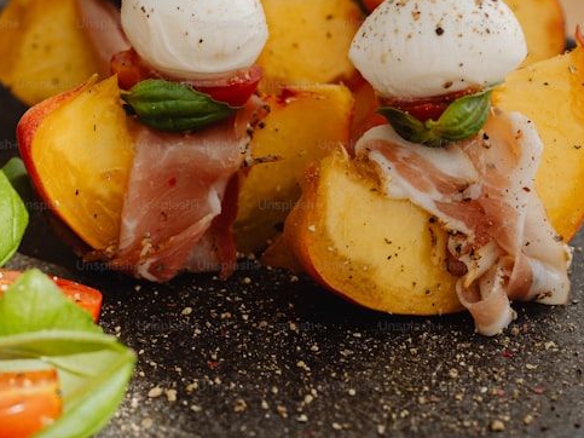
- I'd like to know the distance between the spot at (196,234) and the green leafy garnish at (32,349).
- 6 cm
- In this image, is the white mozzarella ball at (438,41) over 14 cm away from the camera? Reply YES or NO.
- YES
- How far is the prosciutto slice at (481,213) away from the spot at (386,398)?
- 4 cm
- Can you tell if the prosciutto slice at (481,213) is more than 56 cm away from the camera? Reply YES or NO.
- NO
